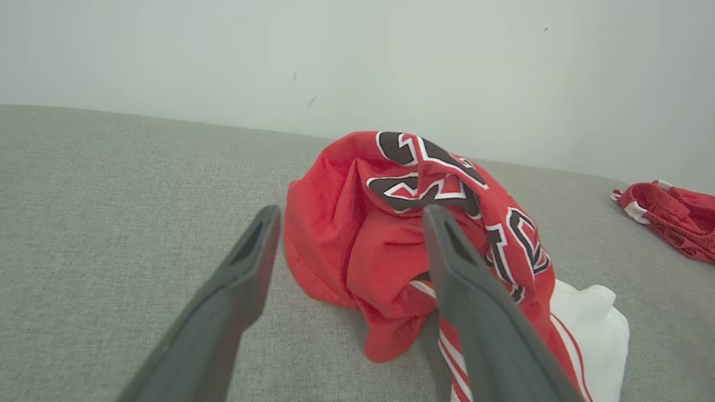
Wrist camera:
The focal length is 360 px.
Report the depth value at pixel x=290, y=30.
Roughly 49.2 centimetres

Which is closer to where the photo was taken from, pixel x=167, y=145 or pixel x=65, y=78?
Pixel x=167, y=145

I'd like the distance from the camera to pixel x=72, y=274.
Roughly 20.5 centimetres

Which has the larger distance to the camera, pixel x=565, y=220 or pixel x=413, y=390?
Pixel x=565, y=220

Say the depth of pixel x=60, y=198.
Roughly 24.9 centimetres

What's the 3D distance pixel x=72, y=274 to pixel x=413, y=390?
Roughly 21.3 centimetres

